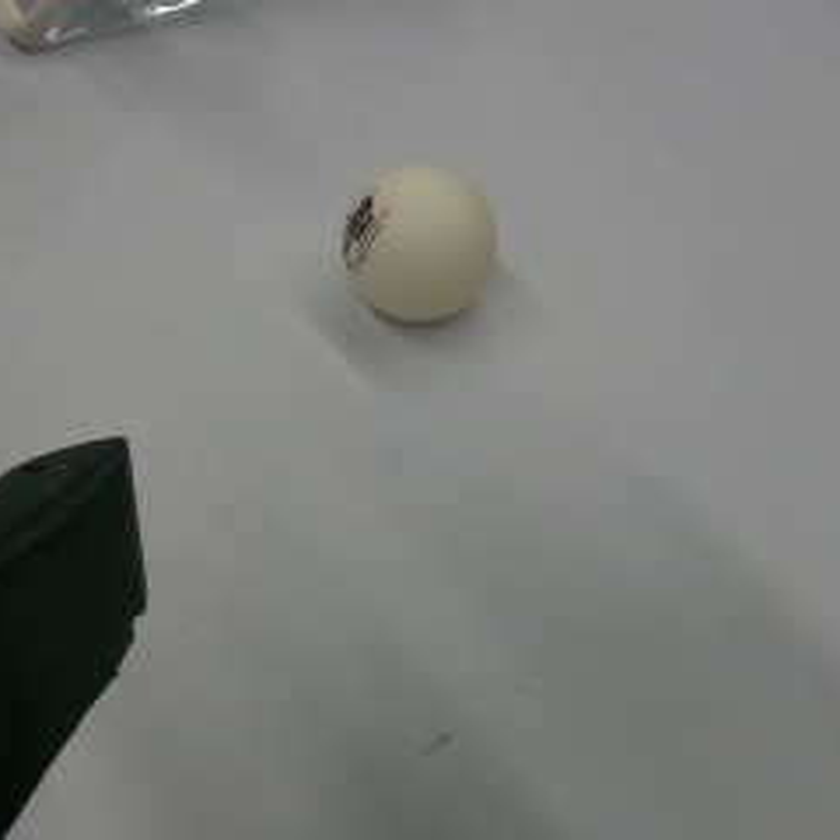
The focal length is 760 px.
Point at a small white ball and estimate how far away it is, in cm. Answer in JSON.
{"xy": [418, 239], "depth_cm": 17.8}
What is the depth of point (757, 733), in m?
0.152
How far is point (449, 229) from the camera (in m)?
0.180
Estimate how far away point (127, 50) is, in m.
0.263
